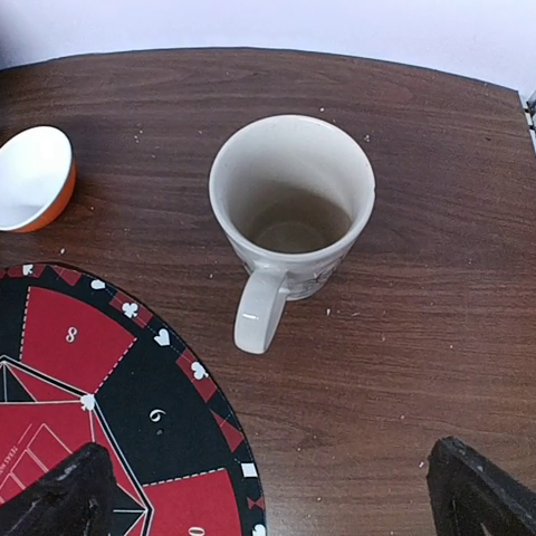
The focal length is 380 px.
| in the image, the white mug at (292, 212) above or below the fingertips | Above. |
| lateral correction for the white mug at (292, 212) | Right. |
